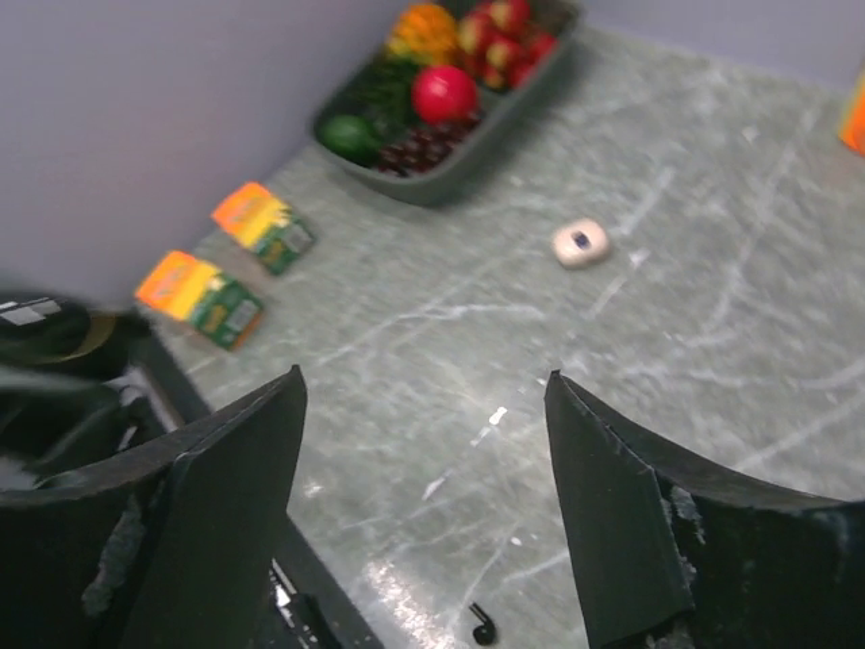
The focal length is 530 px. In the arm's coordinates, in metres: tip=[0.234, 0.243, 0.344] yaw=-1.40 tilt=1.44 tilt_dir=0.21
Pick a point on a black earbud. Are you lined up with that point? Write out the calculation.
Black earbud: pixel (488, 628)
Spot straight below the gripper: (567, 559)
Offset right in the picture ≈ -0.065 m
Offset up in the picture ≈ -0.048 m
Picture right, in the arm's axes = (cos(yaw), sin(yaw)) = (cos(-1.40), sin(-1.40)) = (0.170, -0.985)
Picture up, in the arm's axes = (-sin(yaw), cos(yaw)) = (0.985, 0.170)
Move = offset right × picture right + offset up × picture up = -0.065 × (0.170, -0.985) + (-0.048) × (0.985, 0.170) = (-0.058, 0.056) m
Goal = tip + move = (0.234, 0.243) + (-0.058, 0.056) = (0.176, 0.299) m
Length of the move = √((-0.058)² + 0.056²) = 0.081 m
Lined up (within 0.02 m)? 0.081 ≥ 0.02, so no
